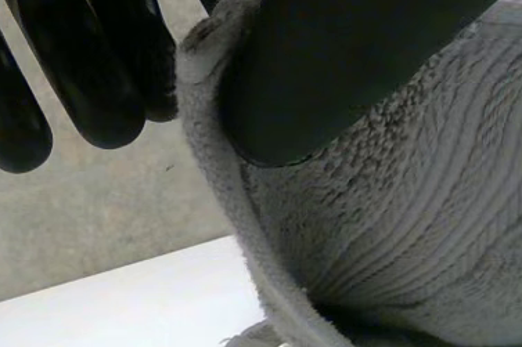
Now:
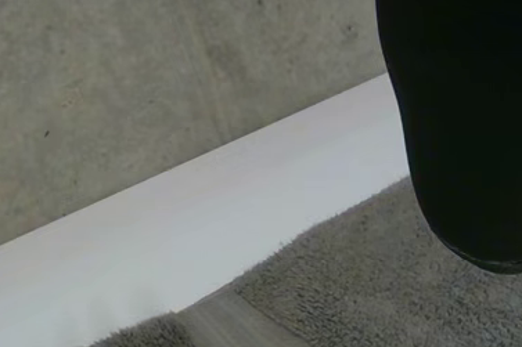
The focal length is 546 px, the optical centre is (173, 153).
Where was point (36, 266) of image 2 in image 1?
[150, 298]
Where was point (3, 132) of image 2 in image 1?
[128, 161]
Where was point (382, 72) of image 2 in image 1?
hidden
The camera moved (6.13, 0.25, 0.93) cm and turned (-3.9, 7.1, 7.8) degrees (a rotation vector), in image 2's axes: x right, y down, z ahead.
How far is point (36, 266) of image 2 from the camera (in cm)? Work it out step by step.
Same point in image 1: (150, 298)
Lens distortion: small
Corrected for the turn = (150, 298) rotated by (3.9, -7.1, -7.8) degrees = (100, 267)
Parallax in x = 100 - 36 = 64 px
Pixels from centre = 100 - 173 = -73 px
Depth = (focal length * move right - pixels from centre * move ahead) / parallax = (546 * 6.13 - (-73) * 0.93) / 64 = (3346.98 - (-67.89)) / 64 = 3414.87 / 64 = 53.4 cm
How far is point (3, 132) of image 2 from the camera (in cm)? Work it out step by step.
Same point in image 1: (128, 161)
Lens distortion: small
Corrected for the turn = (128, 161) rotated by (3.9, -7.1, -7.8) degrees = (58, 135)
Parallax in x = 58 - 3 = 55 px
Pixels from centre = 58 - 173 = -115 px
Depth = (focal length * move right - pixels from centre * move ahead) / parallax = (546 * 6.13 - (-115) * 0.93) / 55 = (3346.98 - (-106.95)) / 55 = 3453.93 / 55 = 62.8 cm
